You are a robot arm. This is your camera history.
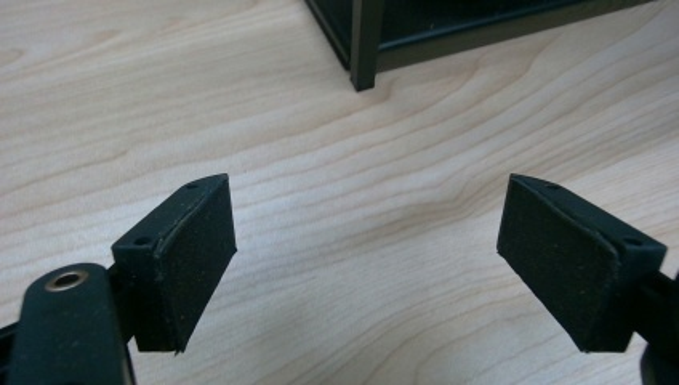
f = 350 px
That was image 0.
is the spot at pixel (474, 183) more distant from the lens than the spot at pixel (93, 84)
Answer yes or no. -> No.
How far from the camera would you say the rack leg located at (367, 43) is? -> Roughly 153 mm.
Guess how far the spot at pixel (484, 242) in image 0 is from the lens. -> Roughly 135 mm.
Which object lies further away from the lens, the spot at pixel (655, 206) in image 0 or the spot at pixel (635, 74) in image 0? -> The spot at pixel (635, 74) in image 0.
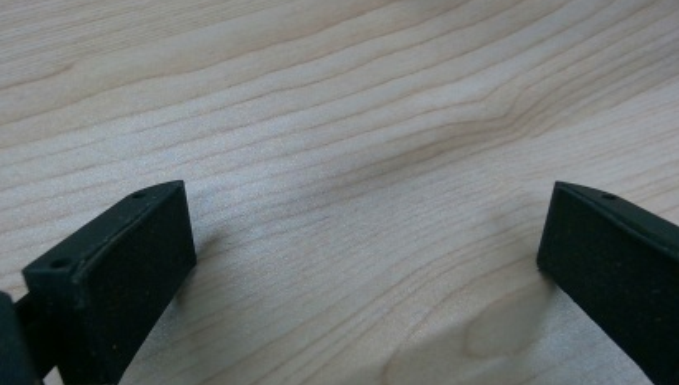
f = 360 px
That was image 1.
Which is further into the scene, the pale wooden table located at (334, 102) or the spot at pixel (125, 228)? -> The pale wooden table located at (334, 102).
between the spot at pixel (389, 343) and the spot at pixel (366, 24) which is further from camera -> The spot at pixel (366, 24).
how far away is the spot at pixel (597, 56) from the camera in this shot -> Roughly 126 mm.
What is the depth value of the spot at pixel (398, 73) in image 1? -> Roughly 122 mm.
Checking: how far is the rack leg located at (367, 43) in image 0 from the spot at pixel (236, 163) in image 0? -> Roughly 79 mm.
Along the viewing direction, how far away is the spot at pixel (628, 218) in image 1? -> Roughly 63 mm.
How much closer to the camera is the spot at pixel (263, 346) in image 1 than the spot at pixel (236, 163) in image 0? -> 66 mm.
